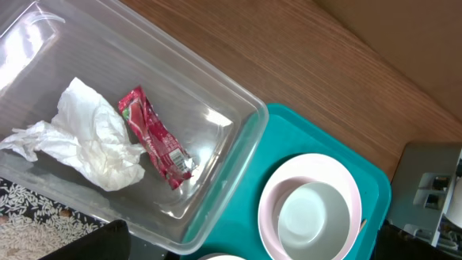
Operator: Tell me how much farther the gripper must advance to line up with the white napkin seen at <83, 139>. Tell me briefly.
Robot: 18.6 centimeters in the pointing direction.
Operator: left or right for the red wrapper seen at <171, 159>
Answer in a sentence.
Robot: The answer is left.
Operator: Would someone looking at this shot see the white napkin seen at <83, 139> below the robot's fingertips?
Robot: No.
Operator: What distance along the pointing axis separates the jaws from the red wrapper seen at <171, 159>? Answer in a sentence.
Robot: I'd say 22.3 centimeters.
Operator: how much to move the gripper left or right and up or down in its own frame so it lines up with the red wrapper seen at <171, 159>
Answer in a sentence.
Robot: The sideways and vertical offset from the gripper's axis to the red wrapper seen at <171, 159> is 10.9 centimeters to the left and 9.6 centimeters down.
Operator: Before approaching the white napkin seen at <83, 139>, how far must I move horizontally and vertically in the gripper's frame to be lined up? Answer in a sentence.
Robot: Move 19.0 centimeters to the left and 4.9 centimeters down.
